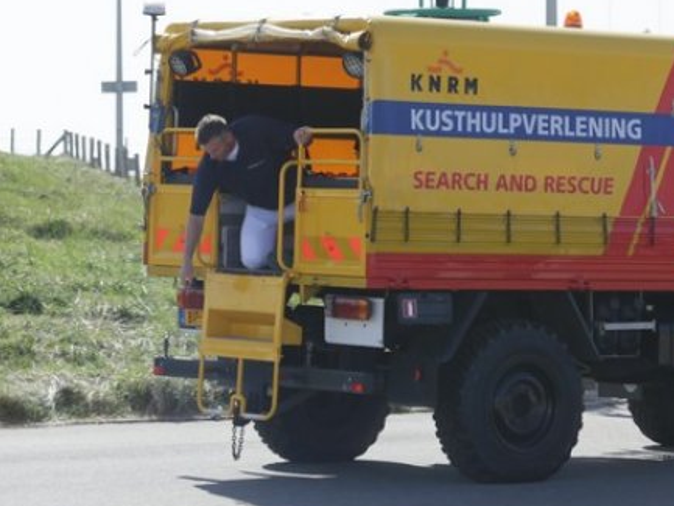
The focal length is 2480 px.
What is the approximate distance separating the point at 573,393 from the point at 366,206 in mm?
1902

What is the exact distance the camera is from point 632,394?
59.8 feet

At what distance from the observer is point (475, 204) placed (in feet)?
50.8

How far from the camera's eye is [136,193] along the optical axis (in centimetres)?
4893

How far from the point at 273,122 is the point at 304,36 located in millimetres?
833

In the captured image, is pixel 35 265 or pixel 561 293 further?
pixel 35 265

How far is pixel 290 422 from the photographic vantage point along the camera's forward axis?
1695 centimetres

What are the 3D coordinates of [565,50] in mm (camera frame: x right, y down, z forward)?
(1464, -1296, 15813)

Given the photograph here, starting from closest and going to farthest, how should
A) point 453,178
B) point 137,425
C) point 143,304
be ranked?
1. point 453,178
2. point 137,425
3. point 143,304

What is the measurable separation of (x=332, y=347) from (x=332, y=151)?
1703mm

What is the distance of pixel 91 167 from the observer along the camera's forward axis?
204 feet

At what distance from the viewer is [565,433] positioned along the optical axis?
15782 mm

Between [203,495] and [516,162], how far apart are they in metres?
2.86

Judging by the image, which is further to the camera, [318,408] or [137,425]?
[137,425]

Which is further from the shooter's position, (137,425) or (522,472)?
(137,425)

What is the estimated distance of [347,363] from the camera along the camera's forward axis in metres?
15.6

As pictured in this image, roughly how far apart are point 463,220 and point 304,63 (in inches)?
84.4

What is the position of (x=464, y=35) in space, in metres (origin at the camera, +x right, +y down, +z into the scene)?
(0.79, -1.35, 15.34)

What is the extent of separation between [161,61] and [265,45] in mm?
771

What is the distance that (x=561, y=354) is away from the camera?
15.7m

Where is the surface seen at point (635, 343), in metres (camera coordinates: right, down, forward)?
(2.00, 0.61, 16.56)

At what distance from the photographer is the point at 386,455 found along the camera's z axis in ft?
59.0

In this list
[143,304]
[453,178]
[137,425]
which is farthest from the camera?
[143,304]
